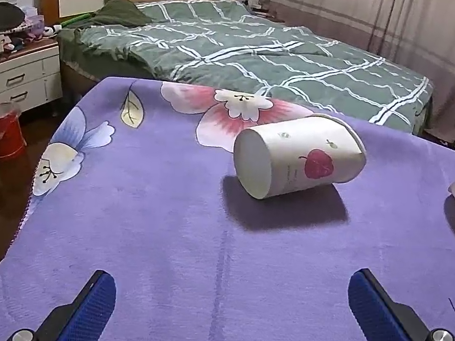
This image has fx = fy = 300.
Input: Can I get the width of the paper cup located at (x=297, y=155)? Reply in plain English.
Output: From the image, the width of the paper cup located at (x=297, y=155) is estimated at 5 cm.
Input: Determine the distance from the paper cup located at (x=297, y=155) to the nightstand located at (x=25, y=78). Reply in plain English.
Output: Measured point to point, the paper cup located at (x=297, y=155) and the nightstand located at (x=25, y=78) are 174 cm apart.
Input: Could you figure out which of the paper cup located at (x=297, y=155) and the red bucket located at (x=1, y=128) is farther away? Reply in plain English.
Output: Between the paper cup located at (x=297, y=155) and the red bucket located at (x=1, y=128), the object deeper in the scene is the red bucket.
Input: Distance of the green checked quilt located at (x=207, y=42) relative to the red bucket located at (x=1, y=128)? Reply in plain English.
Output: Going straight from the red bucket located at (x=1, y=128) to the green checked quilt located at (x=207, y=42) covers 112 cm.
